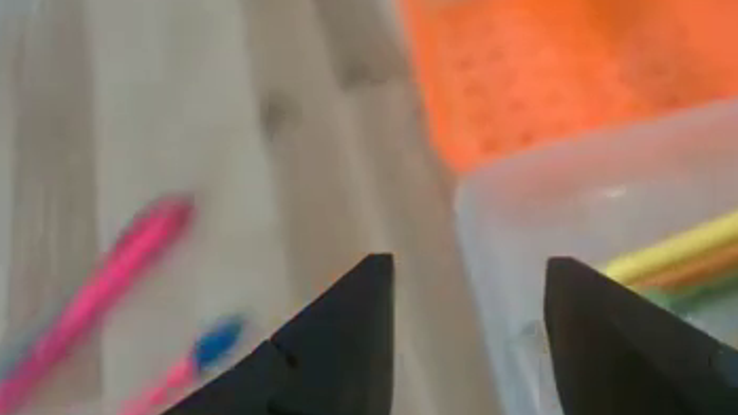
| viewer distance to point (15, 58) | 41.0 cm. |
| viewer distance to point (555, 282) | 10.2 cm. |
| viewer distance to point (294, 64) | 36.2 cm. |
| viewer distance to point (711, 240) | 25.8 cm. |
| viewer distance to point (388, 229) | 30.6 cm. |
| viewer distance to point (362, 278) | 9.7 cm. |
